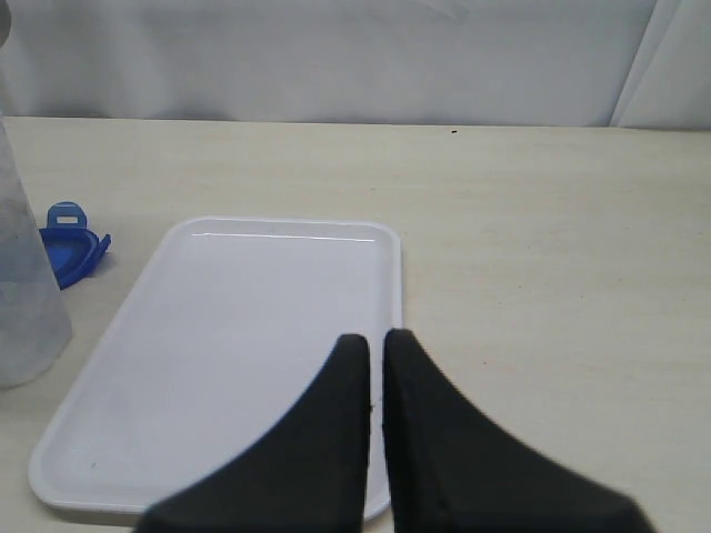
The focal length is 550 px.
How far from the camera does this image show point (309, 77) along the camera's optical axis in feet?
2.11

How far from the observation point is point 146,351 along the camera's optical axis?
0.37 m

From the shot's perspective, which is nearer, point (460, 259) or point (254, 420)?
point (254, 420)

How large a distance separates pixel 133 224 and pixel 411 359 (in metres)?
0.45

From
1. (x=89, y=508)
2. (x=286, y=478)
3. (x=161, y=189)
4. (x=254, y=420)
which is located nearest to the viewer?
(x=286, y=478)

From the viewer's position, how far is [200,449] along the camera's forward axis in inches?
12.30

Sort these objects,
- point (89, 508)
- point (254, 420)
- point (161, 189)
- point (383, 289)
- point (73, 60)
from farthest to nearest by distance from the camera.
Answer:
point (73, 60) → point (161, 189) → point (383, 289) → point (254, 420) → point (89, 508)

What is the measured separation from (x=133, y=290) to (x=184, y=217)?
0.12m

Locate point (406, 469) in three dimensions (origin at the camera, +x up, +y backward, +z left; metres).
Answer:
(-0.033, -0.081, -0.008)

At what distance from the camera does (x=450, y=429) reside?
75 millimetres

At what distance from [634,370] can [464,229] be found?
0.18 meters

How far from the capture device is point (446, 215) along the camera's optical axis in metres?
0.51

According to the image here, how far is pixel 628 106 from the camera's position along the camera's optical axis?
2.115ft

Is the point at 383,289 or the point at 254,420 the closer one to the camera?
the point at 254,420

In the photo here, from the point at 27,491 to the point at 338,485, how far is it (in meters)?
0.30

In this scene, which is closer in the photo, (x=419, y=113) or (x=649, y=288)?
(x=649, y=288)

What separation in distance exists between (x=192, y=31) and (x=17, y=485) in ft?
1.62

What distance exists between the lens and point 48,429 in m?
0.31

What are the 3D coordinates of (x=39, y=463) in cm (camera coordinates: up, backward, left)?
(-11.6, -29.5, 16.8)

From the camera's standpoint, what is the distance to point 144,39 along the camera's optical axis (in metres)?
0.63

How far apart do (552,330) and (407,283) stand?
0.366ft

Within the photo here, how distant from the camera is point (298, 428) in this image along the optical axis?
3.02 inches

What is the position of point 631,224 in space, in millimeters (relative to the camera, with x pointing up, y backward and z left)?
(21, -506, -254)
